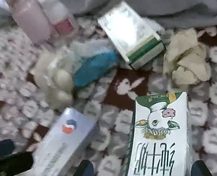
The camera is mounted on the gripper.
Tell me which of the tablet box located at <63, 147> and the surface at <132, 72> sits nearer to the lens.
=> The tablet box located at <63, 147> is nearer.
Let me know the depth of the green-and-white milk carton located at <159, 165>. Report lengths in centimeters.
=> Approximately 11.4 centimeters.
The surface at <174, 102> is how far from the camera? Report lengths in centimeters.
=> It's 14.3 centimeters away.
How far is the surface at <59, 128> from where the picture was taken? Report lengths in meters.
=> The surface at <59, 128> sits about 0.209 meters away.
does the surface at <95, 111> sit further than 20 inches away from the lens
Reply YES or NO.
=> NO
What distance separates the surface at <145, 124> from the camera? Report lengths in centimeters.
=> Depth: 14.2 centimeters.
